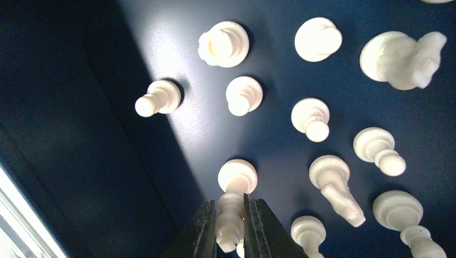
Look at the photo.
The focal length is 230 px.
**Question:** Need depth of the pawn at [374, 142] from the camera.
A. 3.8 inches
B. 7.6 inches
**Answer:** A.

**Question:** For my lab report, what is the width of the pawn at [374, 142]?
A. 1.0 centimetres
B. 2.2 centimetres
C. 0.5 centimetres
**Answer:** B.

